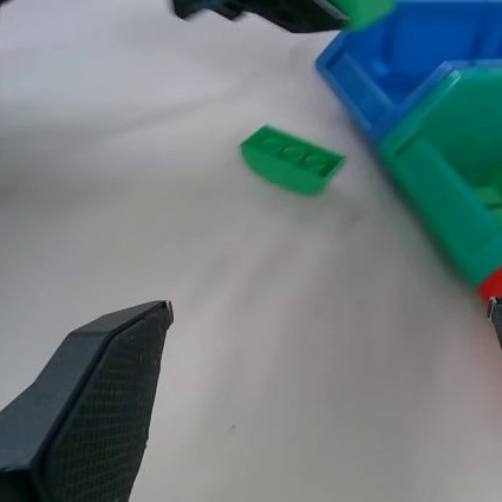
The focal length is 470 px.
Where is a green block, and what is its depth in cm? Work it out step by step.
Position in the image: (300, 165)
Edge pixels: (242, 143), (328, 178)
Span in pixels = sqrt((328 - 242)^2 + (178 - 143)^2) = 93 px
Physical span ≈ 5.8 cm
Depth = focal length * physical span / span in pixels = 470 * 5.8 / 93 = 29.3 cm
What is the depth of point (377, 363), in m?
0.24
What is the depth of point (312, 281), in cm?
26.9
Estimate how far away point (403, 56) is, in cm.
37.6
